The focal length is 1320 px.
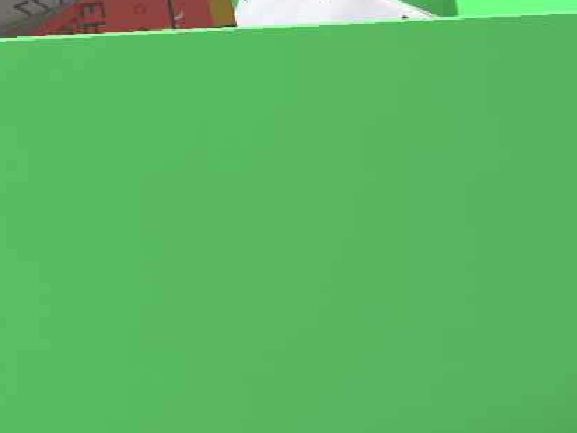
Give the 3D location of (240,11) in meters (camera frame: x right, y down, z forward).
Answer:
(-0.019, -0.079, 0.514)

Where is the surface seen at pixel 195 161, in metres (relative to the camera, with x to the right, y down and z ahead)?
(-0.017, -0.010, 0.240)

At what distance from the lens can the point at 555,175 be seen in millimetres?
282

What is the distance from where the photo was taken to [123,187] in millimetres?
234

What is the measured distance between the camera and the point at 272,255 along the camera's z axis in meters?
0.252

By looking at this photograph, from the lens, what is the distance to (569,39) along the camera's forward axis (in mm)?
276

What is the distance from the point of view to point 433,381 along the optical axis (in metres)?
0.278

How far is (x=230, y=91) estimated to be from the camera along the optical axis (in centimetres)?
24.0

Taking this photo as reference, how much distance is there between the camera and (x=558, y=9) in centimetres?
54.6

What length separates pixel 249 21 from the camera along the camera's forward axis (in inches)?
19.94

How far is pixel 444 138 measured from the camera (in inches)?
10.46
